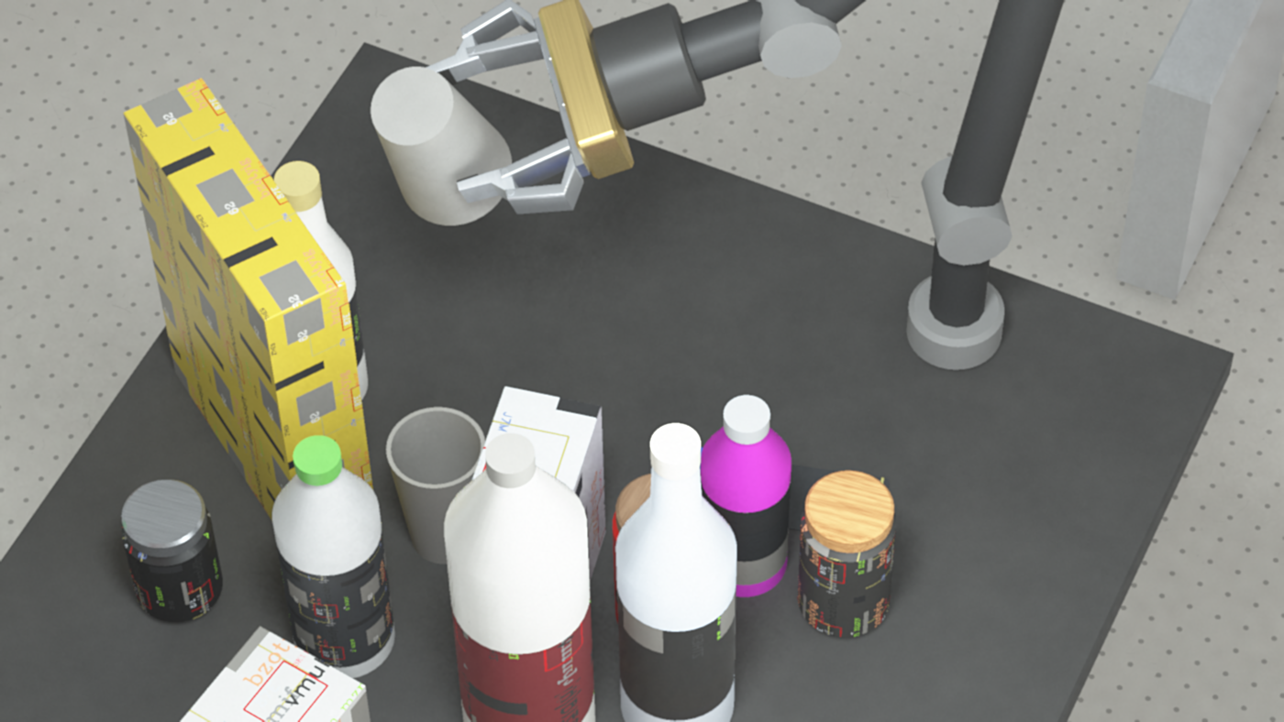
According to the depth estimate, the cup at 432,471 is 239 centimeters from the camera.
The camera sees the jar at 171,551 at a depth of 230 centimeters.
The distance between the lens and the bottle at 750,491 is 228 centimeters.
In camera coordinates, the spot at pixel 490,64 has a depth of 227 centimeters.
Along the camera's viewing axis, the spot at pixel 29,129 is 388 centimeters out.
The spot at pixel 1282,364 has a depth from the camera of 366 centimeters.
